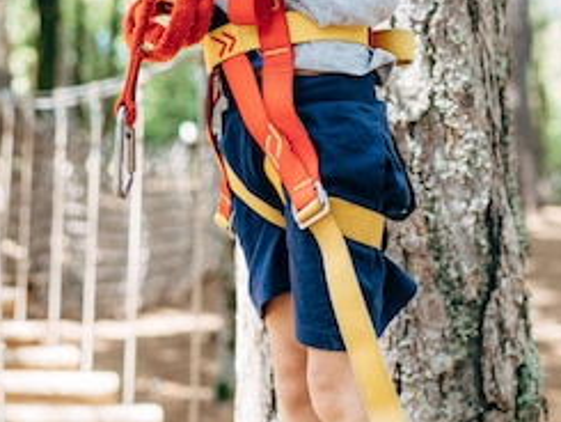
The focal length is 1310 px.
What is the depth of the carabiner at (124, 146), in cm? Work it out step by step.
Edges: (124, 106), (124, 198)
Physical size ≈ 12.0 cm
Apparent size = 198 − 106 = 92 px
Depth = focal length × physical size ÷ apparent size = 1310 × 12.0 ÷ 92 = 170.9 cm
